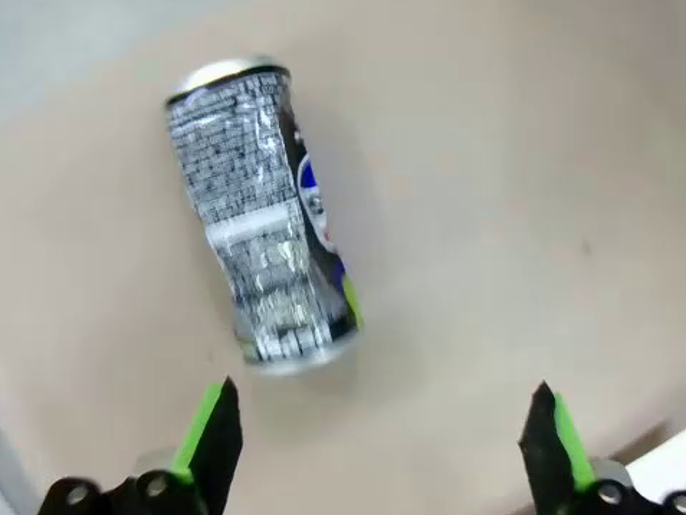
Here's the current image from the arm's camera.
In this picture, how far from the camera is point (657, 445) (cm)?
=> roughly 27 cm
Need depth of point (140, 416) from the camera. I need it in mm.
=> roughly 239 mm
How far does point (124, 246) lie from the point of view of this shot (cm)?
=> roughly 23 cm
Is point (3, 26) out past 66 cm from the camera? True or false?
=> true
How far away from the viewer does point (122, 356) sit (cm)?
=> roughly 23 cm
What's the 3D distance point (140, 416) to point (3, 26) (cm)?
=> roughly 125 cm
